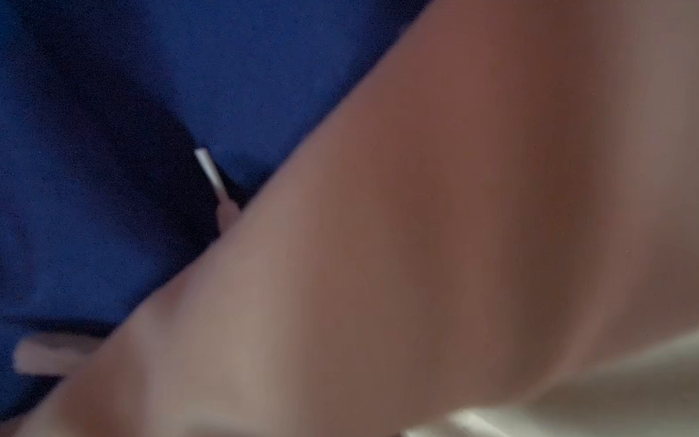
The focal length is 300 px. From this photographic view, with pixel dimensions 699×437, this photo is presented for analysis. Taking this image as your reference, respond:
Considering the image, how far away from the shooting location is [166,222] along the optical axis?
7.5 centimetres

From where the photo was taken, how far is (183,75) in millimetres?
69

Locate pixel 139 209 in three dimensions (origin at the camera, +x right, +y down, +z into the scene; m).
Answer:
(-0.048, -0.002, 0.072)

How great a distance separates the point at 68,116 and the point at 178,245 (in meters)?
0.03

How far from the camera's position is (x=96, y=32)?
65mm

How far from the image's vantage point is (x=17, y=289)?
72 mm

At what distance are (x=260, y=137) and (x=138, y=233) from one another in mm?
35

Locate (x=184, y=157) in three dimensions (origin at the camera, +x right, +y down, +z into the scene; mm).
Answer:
(-39, -14, 74)

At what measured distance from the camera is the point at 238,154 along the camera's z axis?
7.5 centimetres

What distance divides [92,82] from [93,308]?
5.0 cm

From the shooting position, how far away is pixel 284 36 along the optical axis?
6.4cm

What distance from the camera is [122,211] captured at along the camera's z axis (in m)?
0.07

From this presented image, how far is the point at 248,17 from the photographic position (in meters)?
0.06

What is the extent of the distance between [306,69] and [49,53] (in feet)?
0.17

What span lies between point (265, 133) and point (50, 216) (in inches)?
1.91

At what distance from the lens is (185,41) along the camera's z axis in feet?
0.22

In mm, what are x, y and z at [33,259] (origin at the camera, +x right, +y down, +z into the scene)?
(-70, 9, 71)

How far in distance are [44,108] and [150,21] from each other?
27 millimetres
